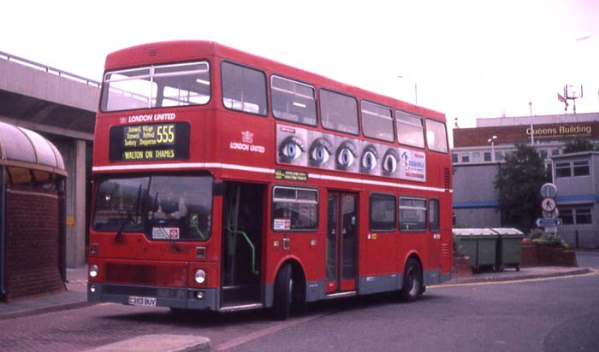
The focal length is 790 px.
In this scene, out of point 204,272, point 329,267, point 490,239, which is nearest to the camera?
point 204,272

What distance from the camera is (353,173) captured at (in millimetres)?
15930

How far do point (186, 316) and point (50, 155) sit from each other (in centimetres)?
552

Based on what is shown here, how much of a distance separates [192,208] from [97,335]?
2.41m

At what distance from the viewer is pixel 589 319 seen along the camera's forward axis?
14.1m

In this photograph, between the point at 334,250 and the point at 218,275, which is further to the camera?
the point at 334,250

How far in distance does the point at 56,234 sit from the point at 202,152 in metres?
6.94

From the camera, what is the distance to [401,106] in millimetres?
18078

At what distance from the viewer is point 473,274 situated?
2653 cm

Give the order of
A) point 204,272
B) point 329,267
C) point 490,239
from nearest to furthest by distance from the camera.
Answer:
1. point 204,272
2. point 329,267
3. point 490,239

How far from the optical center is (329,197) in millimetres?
15266

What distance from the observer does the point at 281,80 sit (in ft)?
46.2

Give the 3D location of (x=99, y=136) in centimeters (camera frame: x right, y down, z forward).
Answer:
(-337, -67, 1331)

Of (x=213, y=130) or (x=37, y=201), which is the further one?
(x=37, y=201)

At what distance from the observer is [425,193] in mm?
18781

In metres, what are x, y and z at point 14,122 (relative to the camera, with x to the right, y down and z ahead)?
(-8.52, -1.60, 23.56)

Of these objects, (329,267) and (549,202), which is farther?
(549,202)

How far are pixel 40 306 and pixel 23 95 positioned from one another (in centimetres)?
956

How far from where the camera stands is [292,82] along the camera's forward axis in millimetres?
14383

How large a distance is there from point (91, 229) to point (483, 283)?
47.3 ft

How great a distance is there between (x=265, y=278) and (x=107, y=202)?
295cm

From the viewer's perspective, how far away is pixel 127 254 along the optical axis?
12859 mm

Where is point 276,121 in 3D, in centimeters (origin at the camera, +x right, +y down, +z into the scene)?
(-40, -95, 1377)
